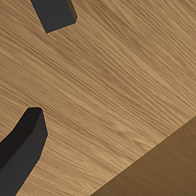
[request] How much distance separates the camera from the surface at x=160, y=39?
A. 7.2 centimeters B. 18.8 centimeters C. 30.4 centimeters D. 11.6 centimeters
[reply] C.
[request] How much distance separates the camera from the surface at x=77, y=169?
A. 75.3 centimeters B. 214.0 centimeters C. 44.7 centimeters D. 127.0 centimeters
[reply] C.
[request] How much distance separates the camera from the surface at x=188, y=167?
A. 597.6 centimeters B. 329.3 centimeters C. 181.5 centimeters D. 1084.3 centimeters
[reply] C.
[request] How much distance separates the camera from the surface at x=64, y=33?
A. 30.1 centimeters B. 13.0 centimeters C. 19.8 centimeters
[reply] A.
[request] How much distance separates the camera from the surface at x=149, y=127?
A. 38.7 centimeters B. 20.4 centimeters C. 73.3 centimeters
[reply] A.
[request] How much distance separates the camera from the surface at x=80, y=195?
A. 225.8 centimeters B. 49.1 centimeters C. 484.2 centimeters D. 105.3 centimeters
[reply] B.
